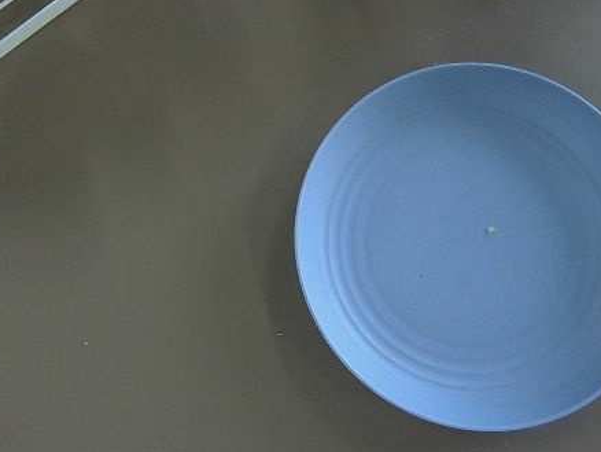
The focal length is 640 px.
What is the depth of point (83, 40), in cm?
44.9
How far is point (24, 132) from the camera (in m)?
0.437
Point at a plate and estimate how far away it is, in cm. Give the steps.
Pixel: (482, 235)
Edges: (480, 63), (480, 430)
Size in pixels = 430 - 63 = 367 px
True size: about 22.6 cm
Distance from the camera = focal length * true size / size in pixels = 640 * 22.6 / 367 = 39.4 cm
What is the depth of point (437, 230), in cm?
41.5
